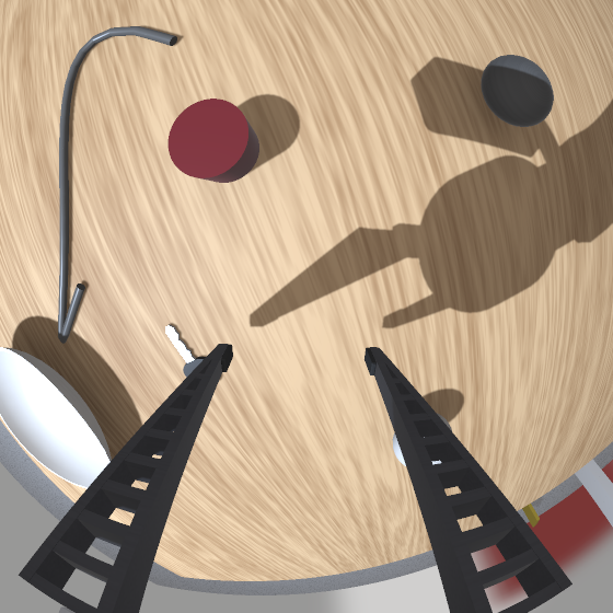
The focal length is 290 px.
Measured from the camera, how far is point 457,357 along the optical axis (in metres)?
0.161

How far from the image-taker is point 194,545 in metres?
0.258

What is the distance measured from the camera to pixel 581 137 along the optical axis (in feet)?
0.352

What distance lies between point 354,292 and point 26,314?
0.771 ft

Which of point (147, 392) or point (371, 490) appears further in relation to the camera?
point (371, 490)

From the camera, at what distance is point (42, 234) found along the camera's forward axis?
12.4 cm

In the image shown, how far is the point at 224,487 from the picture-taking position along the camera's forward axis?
0.202 meters

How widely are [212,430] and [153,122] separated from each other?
0.190m

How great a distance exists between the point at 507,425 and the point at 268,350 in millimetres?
212

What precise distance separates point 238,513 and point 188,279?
22.7 centimetres

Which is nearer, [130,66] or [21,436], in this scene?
[130,66]

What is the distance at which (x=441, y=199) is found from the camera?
0.419ft

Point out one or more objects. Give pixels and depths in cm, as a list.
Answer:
- bowl [50,418]: 17.4 cm
- key [183,350]: 15.1 cm
- ball [517,91]: 7.7 cm
- cylinder [214,141]: 9.0 cm

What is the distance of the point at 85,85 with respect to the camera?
0.310 feet

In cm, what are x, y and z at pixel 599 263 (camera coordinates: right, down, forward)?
(23.2, -3.4, 14.0)

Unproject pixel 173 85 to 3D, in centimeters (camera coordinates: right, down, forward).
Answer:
(-6.7, -11.0, 10.3)

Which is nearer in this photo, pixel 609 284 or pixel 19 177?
pixel 19 177

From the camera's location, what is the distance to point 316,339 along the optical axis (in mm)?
153
